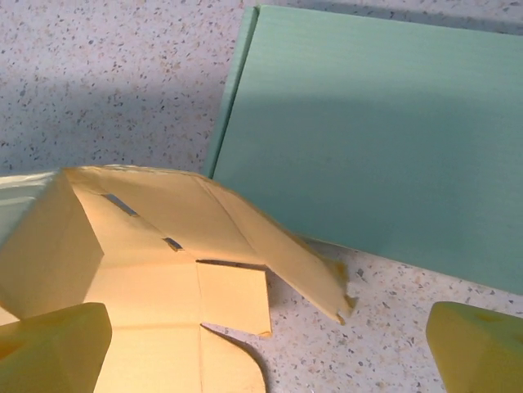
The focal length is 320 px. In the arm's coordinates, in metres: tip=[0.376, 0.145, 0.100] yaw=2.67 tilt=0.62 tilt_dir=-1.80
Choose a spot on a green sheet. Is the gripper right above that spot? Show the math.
Green sheet: at (373, 131)
Spot straight below the gripper: (294, 283)
Gap right in the image ≈ 0.040 m
Gap up in the image ≈ 0.070 m
Image right, in the arm's axes = (cos(yaw), sin(yaw)) = (cos(2.67), sin(2.67)) = (-0.891, 0.454)
Image up, in the arm's axes = (-sin(yaw), cos(yaw)) = (-0.454, -0.891)
Move = gap right * image right + gap up * image up = 0.040 * (-0.891, 0.454) + 0.070 * (-0.454, -0.891) = (-0.067, -0.044) m
New position = tip + move = (0.376, 0.145) + (-0.067, -0.044) = (0.309, 0.101) m
Distance to move = sqrt((-0.067)^2 + (-0.044)^2) = 0.080 m
Lined up (within 0.02 m)? 0.080 >= 0.02, so no
